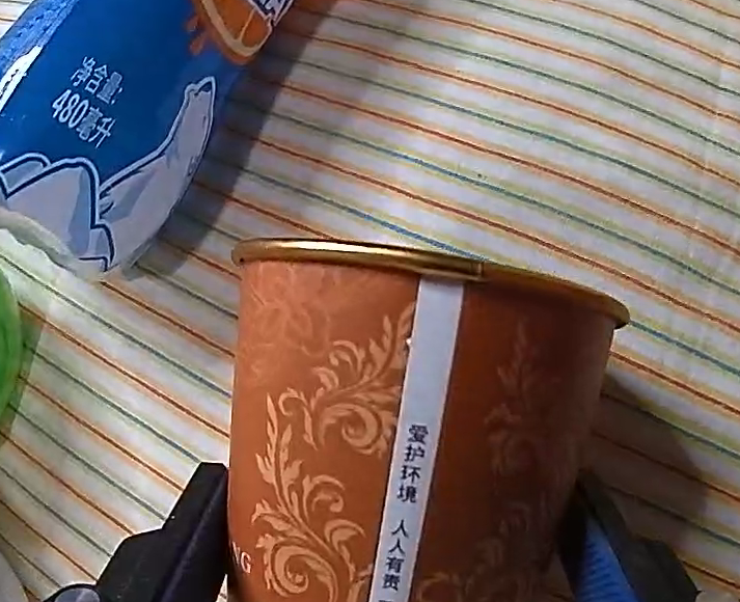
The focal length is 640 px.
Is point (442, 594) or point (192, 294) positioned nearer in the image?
point (442, 594)

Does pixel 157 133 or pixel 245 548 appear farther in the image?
pixel 157 133

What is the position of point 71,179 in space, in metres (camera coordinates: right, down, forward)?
(-0.062, -0.026, 0.122)

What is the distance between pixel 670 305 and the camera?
0.136m

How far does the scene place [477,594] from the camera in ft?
0.277

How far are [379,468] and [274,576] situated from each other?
0.082 ft

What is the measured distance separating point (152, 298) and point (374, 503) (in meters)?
0.108

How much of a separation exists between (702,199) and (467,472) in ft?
0.332

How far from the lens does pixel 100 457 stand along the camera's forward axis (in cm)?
15.8

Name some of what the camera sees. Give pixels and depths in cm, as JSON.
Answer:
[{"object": "cup", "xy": [406, 508], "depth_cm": 8.0}]

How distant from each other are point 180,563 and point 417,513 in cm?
3.5

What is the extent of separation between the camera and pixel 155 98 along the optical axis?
0.129m

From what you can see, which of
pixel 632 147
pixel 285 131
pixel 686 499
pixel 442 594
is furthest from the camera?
pixel 285 131

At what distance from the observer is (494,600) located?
8.6cm

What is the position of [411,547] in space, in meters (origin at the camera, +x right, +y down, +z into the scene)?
(0.005, 0.033, 0.081)

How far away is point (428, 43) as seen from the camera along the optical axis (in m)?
0.168

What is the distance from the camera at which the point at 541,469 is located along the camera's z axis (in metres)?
0.086

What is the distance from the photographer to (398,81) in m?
0.166
